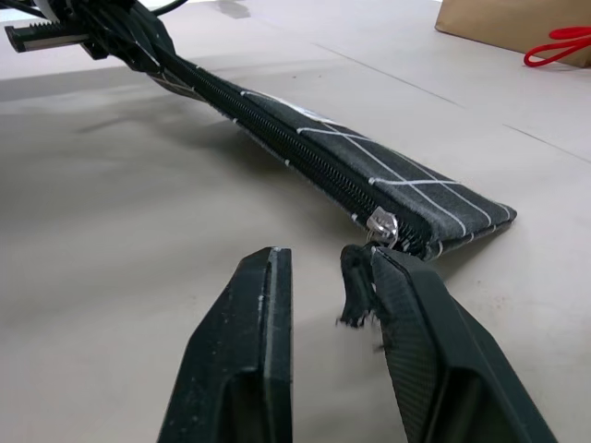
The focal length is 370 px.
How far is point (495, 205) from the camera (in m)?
0.177
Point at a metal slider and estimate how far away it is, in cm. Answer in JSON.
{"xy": [382, 227], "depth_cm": 12.3}
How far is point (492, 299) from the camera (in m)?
0.152
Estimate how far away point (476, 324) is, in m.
0.066
